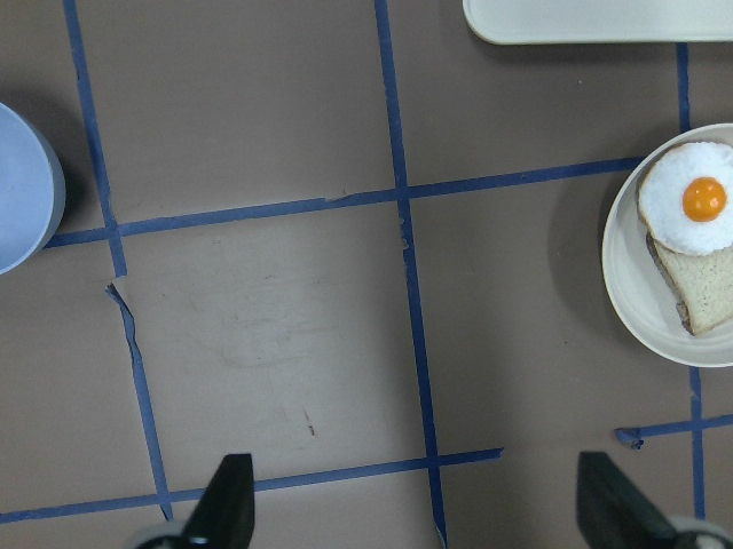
vertically in the picture, does the fried egg go down or up to reach the bread? -> down
Tell me if the bread is on the left or right side of the fingertips as seen in the image. -> right
Should the gripper translate right or left in the image frame to increase separation from the fried egg? -> left
Does a forward move of 400mm take the gripper's fingertips past the fried egg? -> yes
